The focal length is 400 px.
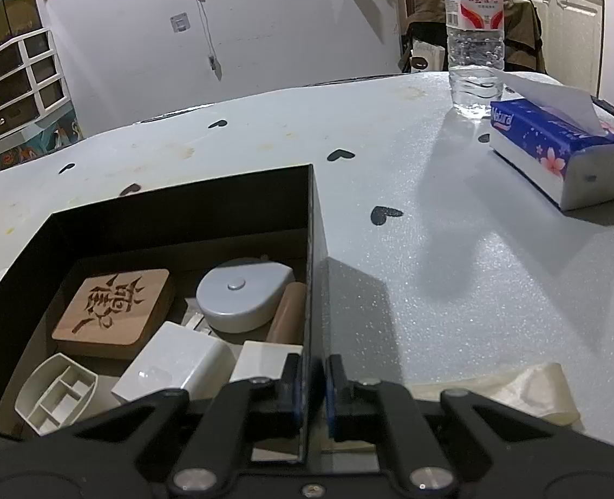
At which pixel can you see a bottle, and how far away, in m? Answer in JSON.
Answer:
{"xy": [475, 30], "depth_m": 0.363}

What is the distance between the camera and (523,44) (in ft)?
3.174

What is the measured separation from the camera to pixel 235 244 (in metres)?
0.263

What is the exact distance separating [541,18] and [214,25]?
1889mm

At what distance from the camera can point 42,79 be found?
1.013 metres

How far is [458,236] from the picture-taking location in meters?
0.266

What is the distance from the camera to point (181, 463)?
0.056 m

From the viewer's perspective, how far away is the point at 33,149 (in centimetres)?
99.7

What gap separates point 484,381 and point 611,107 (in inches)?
73.87

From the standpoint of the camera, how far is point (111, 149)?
55.1cm

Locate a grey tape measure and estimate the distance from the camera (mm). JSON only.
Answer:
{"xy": [243, 295], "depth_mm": 228}

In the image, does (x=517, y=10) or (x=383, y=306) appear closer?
(x=383, y=306)

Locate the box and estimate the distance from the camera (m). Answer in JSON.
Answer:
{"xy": [178, 203], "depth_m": 0.248}

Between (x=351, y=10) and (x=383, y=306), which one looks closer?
(x=383, y=306)

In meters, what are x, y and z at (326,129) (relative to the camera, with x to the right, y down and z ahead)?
(0.022, -0.139, 0.449)

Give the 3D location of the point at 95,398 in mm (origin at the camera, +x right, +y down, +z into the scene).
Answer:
(-113, 78, 182)

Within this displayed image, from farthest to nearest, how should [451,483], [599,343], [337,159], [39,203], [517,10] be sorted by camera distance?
1. [517,10]
2. [39,203]
3. [337,159]
4. [599,343]
5. [451,483]

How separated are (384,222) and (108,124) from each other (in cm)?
128.6

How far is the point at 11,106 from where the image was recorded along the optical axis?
964 millimetres

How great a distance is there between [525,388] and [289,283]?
0.453 feet

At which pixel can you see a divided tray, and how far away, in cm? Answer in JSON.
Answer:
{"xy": [57, 395], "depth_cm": 18.8}

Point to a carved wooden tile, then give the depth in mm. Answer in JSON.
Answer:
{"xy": [116, 311], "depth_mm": 228}

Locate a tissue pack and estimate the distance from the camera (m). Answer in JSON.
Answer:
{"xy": [563, 159], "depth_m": 0.245}
